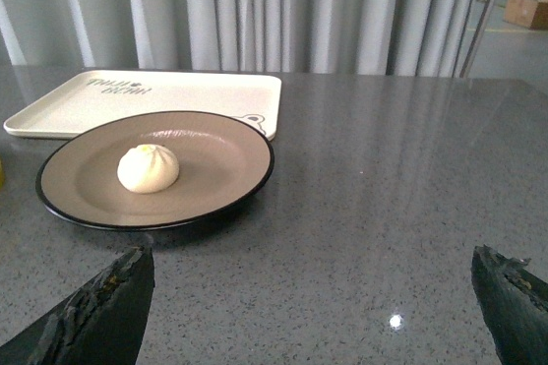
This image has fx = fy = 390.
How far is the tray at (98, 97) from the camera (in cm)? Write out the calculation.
Actual size ~ 34.6 cm
Opposite edges: (32, 104), (279, 105)
Apparent size = sqrt((279 - 32)**2 + (105 - 104)**2) = 247 px
Distance = focal length * actual size / apparent size = 390 * 34.6 / 247 = 54.6 cm
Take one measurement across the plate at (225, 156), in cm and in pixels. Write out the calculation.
Actual size ~ 20.5 cm
Opposite edges: (37, 185), (272, 156)
Apparent size = sqrt((272 - 37)**2 + (185 - 156)**2) = 237 px
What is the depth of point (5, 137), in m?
0.481
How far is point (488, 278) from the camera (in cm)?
9.3
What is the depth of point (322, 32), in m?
0.761
